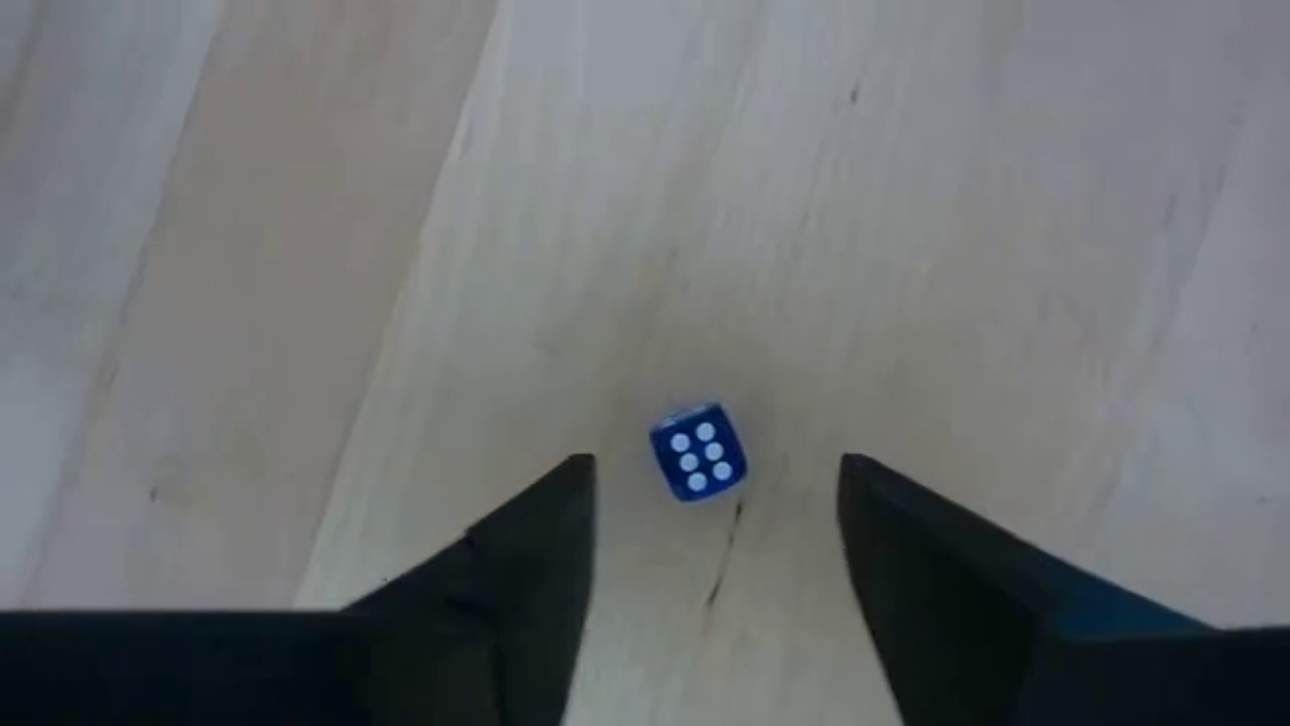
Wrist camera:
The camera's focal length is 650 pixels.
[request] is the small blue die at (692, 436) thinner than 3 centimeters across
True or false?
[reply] true
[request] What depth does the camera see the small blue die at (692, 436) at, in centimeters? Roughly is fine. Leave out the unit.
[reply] 12
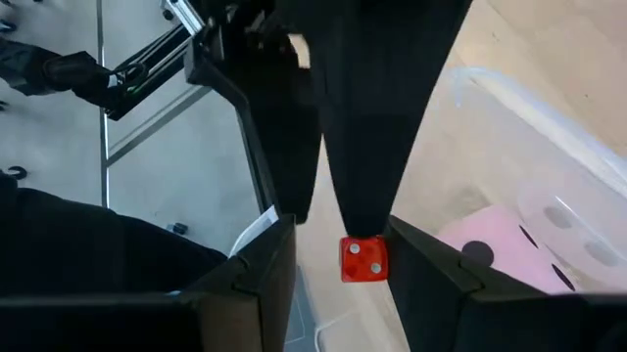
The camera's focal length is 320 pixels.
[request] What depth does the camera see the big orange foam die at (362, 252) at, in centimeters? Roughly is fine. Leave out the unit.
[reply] 9
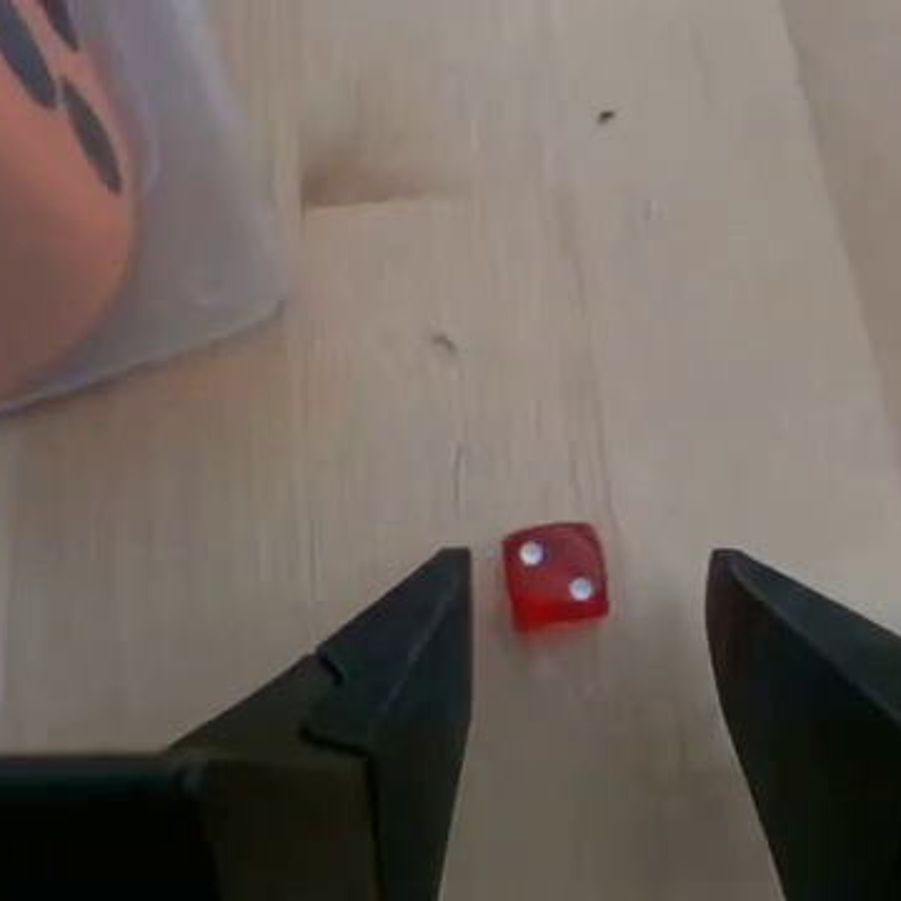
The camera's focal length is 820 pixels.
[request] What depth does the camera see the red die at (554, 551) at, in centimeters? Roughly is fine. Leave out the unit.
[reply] 12
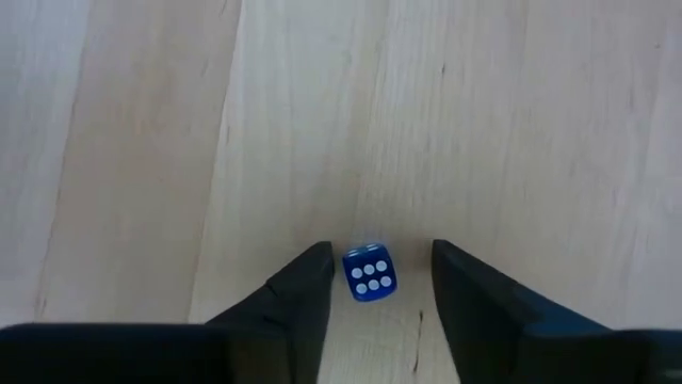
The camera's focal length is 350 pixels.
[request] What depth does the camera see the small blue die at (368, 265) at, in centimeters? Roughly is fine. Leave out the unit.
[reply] 10
